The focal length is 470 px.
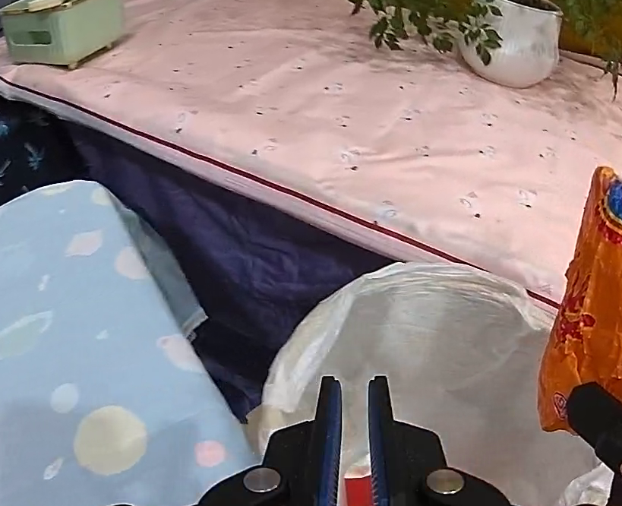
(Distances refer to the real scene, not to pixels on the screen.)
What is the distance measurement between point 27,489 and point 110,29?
0.681 metres

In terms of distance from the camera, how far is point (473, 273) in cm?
35.8

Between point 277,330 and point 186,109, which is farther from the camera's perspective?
point 277,330

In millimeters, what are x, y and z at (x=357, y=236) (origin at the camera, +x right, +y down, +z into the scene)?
(41, -15, 412)

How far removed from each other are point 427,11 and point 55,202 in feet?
1.789

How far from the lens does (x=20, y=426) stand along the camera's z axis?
274 mm

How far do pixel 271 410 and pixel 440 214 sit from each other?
226 mm

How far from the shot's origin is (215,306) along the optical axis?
2.976 ft

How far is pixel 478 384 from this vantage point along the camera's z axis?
0.413 metres

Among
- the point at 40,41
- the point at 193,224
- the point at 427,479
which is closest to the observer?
the point at 427,479

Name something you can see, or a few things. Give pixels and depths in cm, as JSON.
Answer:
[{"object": "green box", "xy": [64, 11], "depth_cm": 54.9}, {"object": "potted plant", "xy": [513, 33], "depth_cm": 56.9}, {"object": "bin", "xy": [429, 307], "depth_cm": 38.4}, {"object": "light-blue table", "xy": [49, 307], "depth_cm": 35.3}]

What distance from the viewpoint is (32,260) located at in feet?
1.282

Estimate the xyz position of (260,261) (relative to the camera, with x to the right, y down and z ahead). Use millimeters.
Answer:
(-85, 14, 791)

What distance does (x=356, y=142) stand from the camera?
48.2 cm

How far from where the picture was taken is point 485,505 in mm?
65

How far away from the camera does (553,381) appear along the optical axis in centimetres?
15.1

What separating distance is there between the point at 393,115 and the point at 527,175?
0.174 metres

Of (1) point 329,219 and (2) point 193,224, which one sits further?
(2) point 193,224
